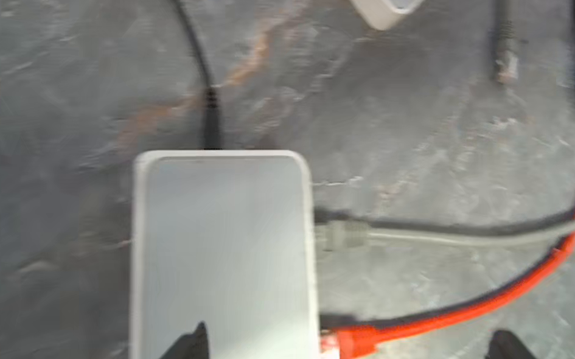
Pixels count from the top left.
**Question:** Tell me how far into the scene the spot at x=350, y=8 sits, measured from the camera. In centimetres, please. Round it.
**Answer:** approx. 23 cm

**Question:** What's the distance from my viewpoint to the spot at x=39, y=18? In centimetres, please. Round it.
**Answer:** approx. 18 cm

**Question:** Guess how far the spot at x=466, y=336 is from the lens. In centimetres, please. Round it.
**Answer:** approx. 23 cm

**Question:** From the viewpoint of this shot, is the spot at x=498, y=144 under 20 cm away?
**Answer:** no

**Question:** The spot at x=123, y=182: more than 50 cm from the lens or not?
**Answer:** no

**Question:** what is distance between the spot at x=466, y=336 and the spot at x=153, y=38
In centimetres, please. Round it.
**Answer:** approx. 22 cm

